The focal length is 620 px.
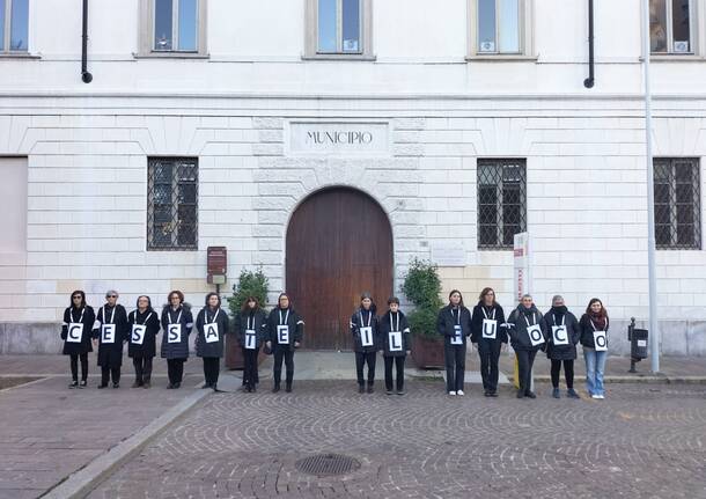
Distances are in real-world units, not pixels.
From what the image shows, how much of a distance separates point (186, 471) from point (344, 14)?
38.9 ft

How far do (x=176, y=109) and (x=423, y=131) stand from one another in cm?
581

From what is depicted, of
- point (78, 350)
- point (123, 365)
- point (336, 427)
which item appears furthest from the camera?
point (123, 365)

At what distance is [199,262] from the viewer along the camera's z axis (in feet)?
46.6

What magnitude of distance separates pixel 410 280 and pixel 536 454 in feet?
23.5

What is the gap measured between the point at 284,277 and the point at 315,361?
87.7 inches

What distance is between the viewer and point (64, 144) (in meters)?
14.4

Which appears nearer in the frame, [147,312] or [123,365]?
[147,312]

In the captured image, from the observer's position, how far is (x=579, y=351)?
46.9 ft

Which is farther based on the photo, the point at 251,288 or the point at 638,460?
the point at 251,288

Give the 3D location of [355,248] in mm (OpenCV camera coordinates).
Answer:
(69, -28, 14664)

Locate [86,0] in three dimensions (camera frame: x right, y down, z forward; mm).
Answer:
(-6150, -5737, 14203)

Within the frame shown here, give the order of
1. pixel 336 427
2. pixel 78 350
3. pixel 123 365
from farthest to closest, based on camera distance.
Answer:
pixel 123 365 → pixel 78 350 → pixel 336 427

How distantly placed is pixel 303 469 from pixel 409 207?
8965 mm

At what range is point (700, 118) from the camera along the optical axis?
14672mm

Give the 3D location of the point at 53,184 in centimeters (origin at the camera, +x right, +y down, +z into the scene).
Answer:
(-694, -150, 1428)

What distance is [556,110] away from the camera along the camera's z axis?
48.0ft

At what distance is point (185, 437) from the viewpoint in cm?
754

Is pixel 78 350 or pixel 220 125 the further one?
pixel 220 125

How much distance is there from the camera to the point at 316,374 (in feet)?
39.9

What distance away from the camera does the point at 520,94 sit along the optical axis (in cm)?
1454

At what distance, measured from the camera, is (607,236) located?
14.5 meters

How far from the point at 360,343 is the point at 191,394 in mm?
2921
